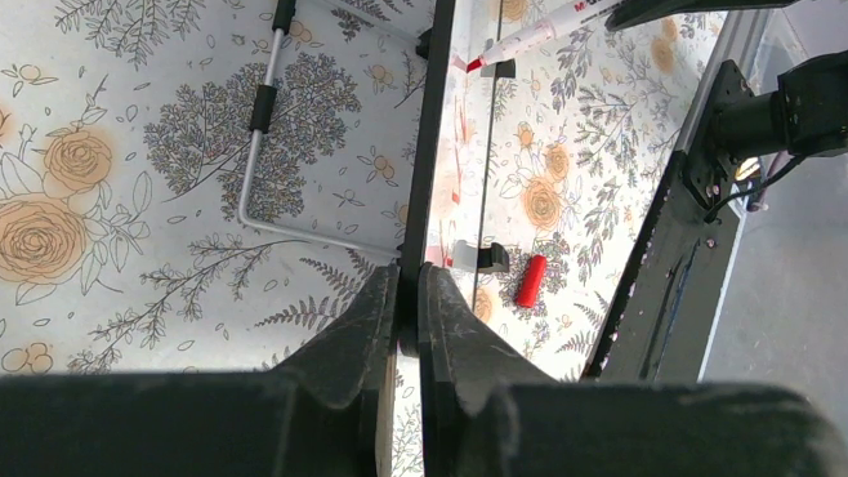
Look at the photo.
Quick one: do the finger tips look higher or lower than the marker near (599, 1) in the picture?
Lower.
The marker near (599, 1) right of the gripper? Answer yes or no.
Yes.
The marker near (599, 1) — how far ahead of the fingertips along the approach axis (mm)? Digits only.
106
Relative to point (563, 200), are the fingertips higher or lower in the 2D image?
Lower.
